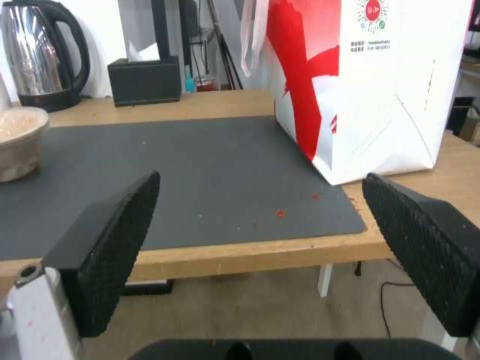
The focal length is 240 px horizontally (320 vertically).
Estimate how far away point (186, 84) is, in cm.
116.2
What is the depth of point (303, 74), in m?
0.373
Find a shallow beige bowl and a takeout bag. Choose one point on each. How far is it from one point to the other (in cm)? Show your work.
Shallow beige bowl: at (17, 142), depth ≈ 37.9 cm
Takeout bag: at (370, 85), depth ≈ 35.1 cm
Offset across the image ≈ 54.4 cm
Depth offset = 37.9 - 35.1 = 2.8 cm
Total distance = √(offset across the image² + depth offset²) = √(54.4² + 2.8²) = 54.5 cm
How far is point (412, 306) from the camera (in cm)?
120.7
